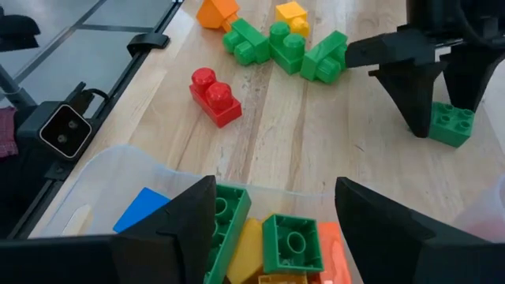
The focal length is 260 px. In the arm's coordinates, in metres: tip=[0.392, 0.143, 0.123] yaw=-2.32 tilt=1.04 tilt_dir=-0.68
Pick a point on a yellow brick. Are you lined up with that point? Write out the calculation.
Yellow brick: at (289, 12)
Spot straight below the gripper: (281, 236)
Gap right in the image ≈ 0.030 m
Gap up in the image ≈ 0.295 m
Image right, in the arm's axes = (cos(yaw), sin(yaw)) = (cos(-2.32), sin(-2.32)) = (-0.681, -0.732)
Image up, in the arm's axes = (-sin(yaw), cos(yaw)) = (0.732, -0.681)
Move = gap right * image right + gap up * image up = 0.030 * (-0.681, -0.732) + 0.295 * (0.732, -0.681) = (0.196, -0.223) m
Target = tip + move = (0.392, 0.143) + (0.196, -0.223) = (0.588, -0.080) m
Length of the move = sqrt(0.196^2 + (-0.223)^2) = 0.297 m
Lined up (within 0.02 m)? 0.297 >= 0.02, so no
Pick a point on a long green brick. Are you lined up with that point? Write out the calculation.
Long green brick: at (245, 42)
Spot straight below the gripper: (281, 236)
Gap right in the image ≈ -0.031 m
Gap up in the image ≈ 0.246 m
Image right, in the arm's axes = (cos(yaw), sin(yaw)) = (cos(-2.32), sin(-2.32)) = (-0.681, -0.732)
Image up, in the arm's axes = (-sin(yaw), cos(yaw)) = (0.732, -0.681)
Move = gap right * image right + gap up * image up = -0.031 * (-0.681, -0.732) + 0.246 * (0.732, -0.681) = (0.201, -0.145) m
Target = tip + move = (0.392, 0.143) + (0.201, -0.145) = (0.593, -0.002) m
Length of the move = sqrt(0.201^2 + (-0.145)^2) = 0.248 m
Lined up (within 0.02 m)? 0.248 >= 0.02, so no
